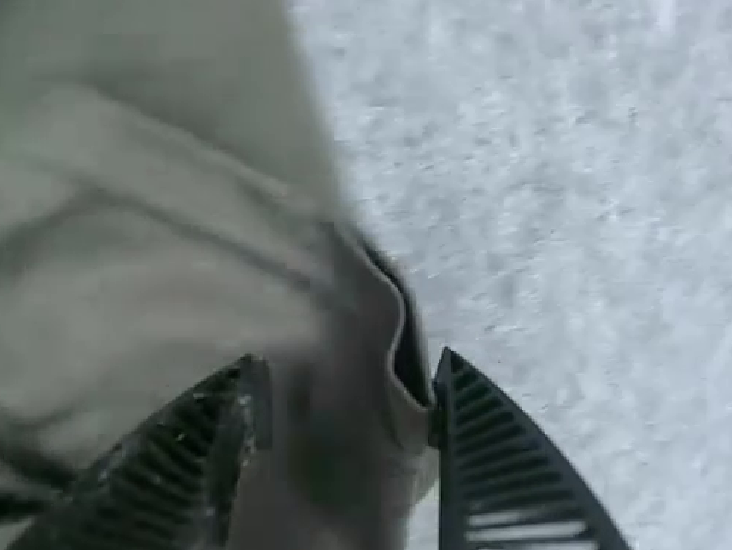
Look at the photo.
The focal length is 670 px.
Taking depth into account, what's the distance between the spot at pixel x=668, y=512 and the spot at pixel x=628, y=261? 13.5 cm
How far would I have to move to get from the spot at pixel x=518, y=28 to the olive shirt at x=83, y=234 in a straight line? 11.7 cm
What distance is there between the spot at pixel x=666, y=65 and the spot at pixel x=212, y=294? 14.4 cm
What's the as-the-crow-flies distance from the spot at pixel x=152, y=491 to the spot at pixel x=187, y=52? 8.4 cm
Is the distance from the camera to the spot at pixel x=152, y=491 greater than the distance to the olive shirt at x=83, y=234? (Y/N) N
Given 30 cm, is the spot at pixel x=518, y=28 nearer the camera than that? (Y/N) Y
Looking at this photo, what's the depth of the spot at pixel x=628, y=261? 22.2 cm
camera to the spot at pixel x=668, y=512 distance pls 29.3 cm
